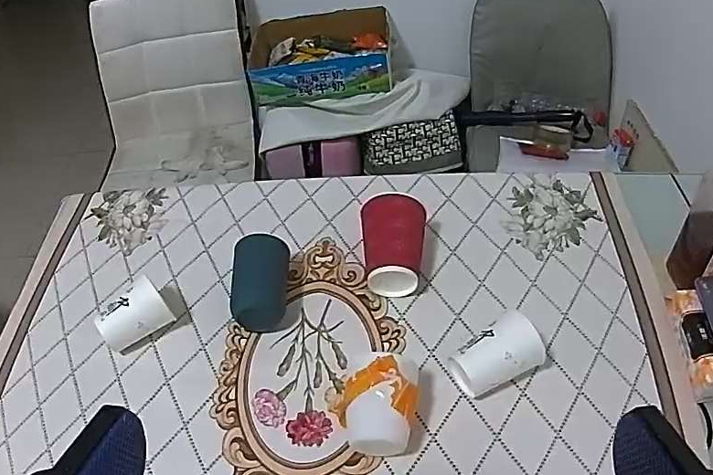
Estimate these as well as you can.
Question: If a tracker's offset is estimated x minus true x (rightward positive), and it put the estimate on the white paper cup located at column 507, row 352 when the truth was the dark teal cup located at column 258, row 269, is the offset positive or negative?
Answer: positive

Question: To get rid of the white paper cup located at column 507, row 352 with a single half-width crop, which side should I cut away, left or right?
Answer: right

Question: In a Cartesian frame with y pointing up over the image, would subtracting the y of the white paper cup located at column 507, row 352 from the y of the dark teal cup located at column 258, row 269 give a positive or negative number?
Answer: positive

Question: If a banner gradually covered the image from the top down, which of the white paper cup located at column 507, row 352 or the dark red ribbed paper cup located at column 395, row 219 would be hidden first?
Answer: the dark red ribbed paper cup

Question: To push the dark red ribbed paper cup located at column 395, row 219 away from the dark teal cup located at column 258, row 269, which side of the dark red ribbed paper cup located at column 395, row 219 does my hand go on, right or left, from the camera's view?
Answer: left

